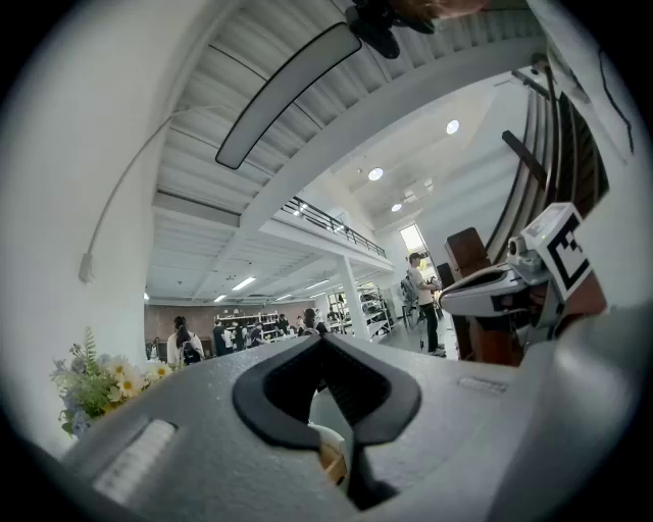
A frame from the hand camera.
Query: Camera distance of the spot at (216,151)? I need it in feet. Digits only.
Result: 3.7
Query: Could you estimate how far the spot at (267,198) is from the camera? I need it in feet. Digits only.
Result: 5.7
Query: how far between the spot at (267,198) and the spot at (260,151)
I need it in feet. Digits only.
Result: 1.9
